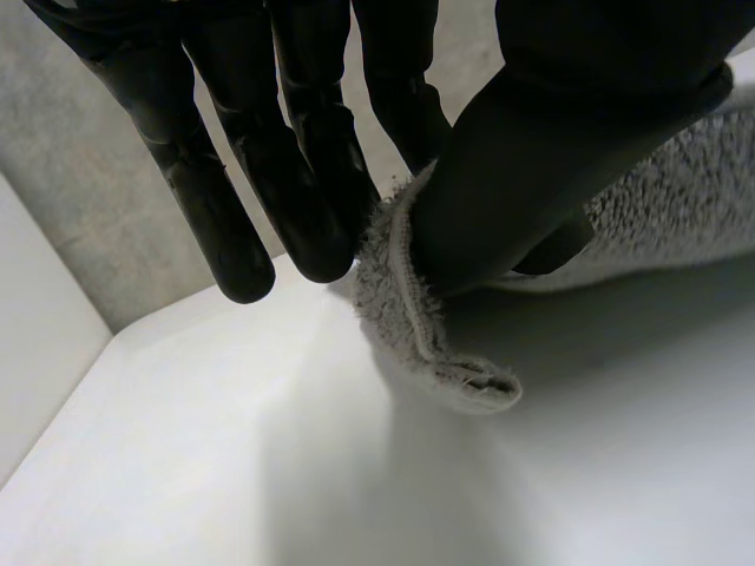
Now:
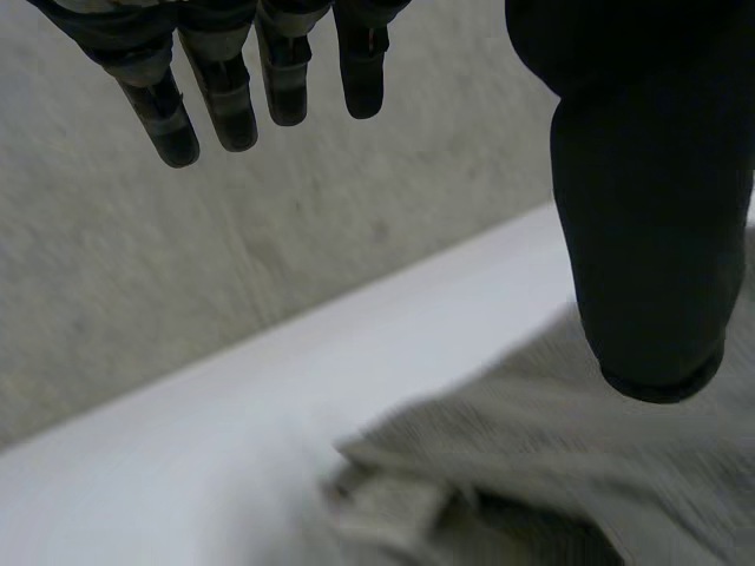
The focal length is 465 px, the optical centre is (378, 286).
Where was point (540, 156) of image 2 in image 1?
out of view
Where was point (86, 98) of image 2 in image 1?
out of view
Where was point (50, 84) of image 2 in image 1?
out of view
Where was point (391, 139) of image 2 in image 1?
out of view
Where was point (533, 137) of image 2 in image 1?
out of view
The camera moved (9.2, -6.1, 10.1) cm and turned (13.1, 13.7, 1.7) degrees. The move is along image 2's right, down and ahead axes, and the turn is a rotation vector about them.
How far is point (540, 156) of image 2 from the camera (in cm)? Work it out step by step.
Same point in image 1: out of view, so can't triangulate
Estimated depth ≈ 86.2 cm
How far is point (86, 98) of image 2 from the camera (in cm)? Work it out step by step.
Same point in image 1: out of view, so can't triangulate
Estimated depth ≈ 53.0 cm
